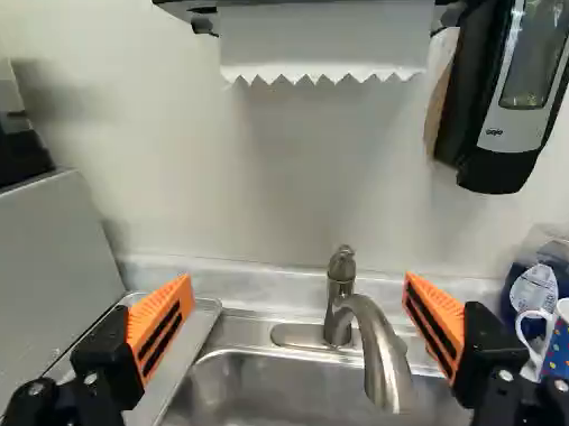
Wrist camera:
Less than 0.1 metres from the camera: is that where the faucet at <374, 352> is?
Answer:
no
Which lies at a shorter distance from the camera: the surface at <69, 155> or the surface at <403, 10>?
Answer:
the surface at <403, 10>
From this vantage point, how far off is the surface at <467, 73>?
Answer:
~0.354 metres
